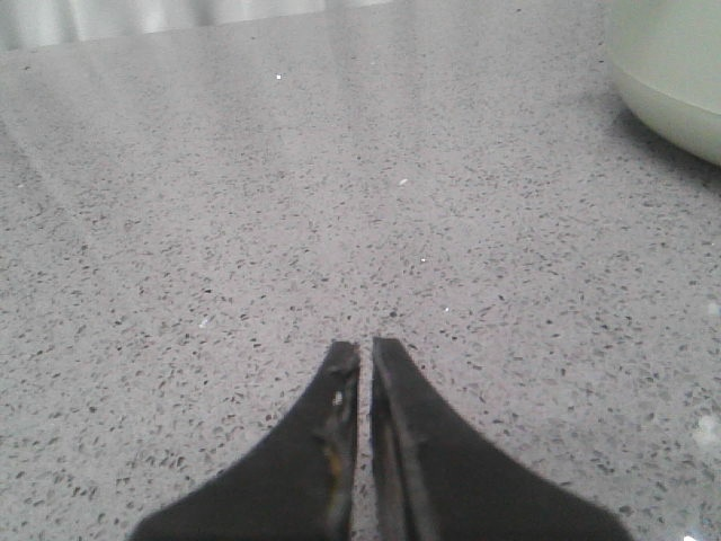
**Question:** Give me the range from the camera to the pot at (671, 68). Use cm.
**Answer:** Looks like 22.1 cm.

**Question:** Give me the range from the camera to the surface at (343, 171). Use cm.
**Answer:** Looks like 29.1 cm.

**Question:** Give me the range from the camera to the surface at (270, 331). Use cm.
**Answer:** Looks like 19.6 cm.

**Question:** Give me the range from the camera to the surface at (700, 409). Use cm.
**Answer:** Looks like 15.2 cm.

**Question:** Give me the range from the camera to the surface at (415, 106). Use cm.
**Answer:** Looks like 35.4 cm.

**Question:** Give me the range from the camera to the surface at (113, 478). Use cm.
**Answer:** Looks like 15.5 cm.

